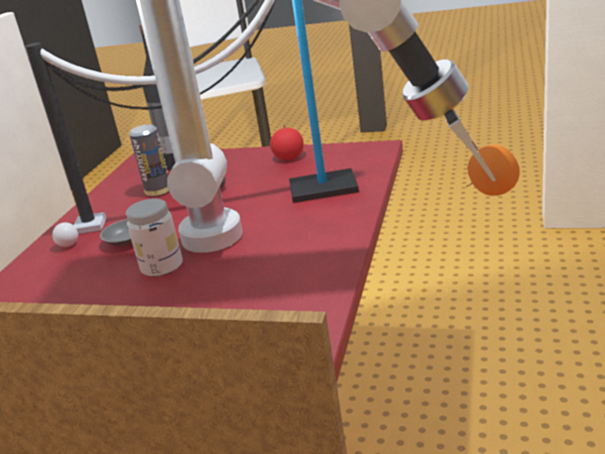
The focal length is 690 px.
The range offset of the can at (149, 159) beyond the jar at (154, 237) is 27.7 cm.
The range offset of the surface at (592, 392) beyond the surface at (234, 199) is 31.7 cm.
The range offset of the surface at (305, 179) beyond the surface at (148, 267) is 22.5 cm.
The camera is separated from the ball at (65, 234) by 117.8 cm.
